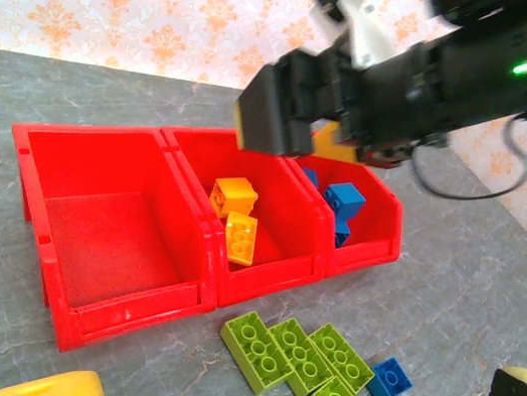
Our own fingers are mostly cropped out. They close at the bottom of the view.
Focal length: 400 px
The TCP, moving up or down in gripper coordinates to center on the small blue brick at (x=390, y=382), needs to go 0.21 metres down.
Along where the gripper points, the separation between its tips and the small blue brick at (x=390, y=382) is 0.21 metres.
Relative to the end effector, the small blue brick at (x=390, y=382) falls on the right.
